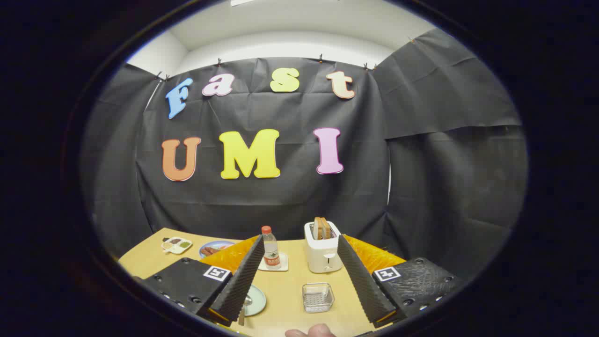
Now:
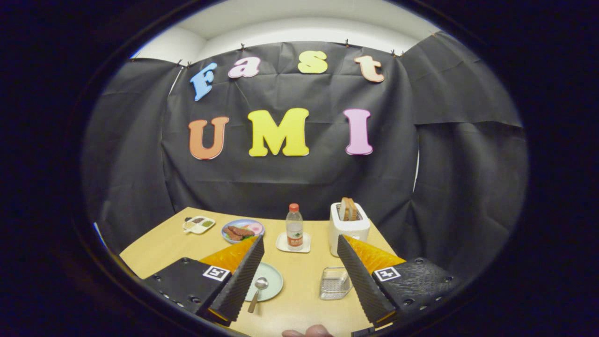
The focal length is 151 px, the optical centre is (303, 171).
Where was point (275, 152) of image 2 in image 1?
[246, 175]
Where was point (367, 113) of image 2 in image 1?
[336, 131]
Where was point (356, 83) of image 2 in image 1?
[327, 100]
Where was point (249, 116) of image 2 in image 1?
[220, 137]
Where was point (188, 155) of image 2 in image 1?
[161, 175]
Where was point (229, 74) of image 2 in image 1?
[203, 91]
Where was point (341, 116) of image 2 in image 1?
[312, 136]
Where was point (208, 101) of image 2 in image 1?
[181, 120]
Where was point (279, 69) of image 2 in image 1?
[251, 88]
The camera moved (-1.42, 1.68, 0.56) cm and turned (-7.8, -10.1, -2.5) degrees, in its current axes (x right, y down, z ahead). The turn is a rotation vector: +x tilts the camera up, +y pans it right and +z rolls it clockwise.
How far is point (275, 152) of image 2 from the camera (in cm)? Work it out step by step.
Same point in image 1: (246, 175)
Lens distortion: small
With the camera's turn undone = (246, 175) rotated by (7.8, 10.1, 2.5) degrees = (275, 153)
Parallax in y = 153 − 152 = 1 px, too small to triangulate
Estimated depth ≈ 84.5 cm
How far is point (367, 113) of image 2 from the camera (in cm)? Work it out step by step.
Same point in image 1: (336, 131)
Lens distortion: too large to triangulate
Estimated depth ≈ 79.7 cm
